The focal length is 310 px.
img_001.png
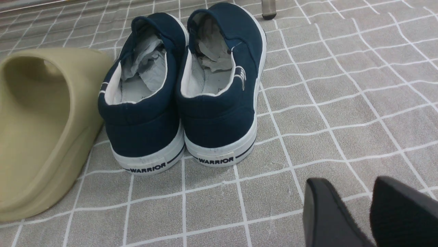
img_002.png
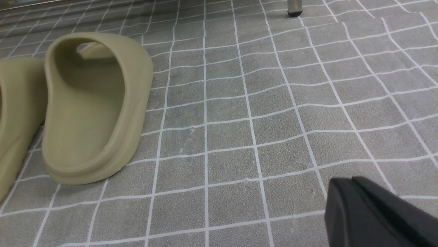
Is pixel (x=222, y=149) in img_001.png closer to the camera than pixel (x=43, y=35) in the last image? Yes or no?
yes

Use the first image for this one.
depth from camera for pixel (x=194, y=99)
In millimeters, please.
approximately 248 mm

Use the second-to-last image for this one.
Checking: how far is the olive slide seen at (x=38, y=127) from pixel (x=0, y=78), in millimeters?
approximately 62 mm

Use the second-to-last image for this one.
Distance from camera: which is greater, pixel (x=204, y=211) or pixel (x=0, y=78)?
pixel (x=0, y=78)

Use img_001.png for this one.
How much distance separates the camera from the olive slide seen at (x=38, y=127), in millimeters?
approximately 335 mm

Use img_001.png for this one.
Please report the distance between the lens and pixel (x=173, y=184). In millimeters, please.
approximately 293 mm

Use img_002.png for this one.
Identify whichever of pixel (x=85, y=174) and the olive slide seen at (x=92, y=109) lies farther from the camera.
the olive slide seen at (x=92, y=109)

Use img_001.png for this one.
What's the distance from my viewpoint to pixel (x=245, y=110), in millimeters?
approximately 271 mm

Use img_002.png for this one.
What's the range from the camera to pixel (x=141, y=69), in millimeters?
approximately 389 mm

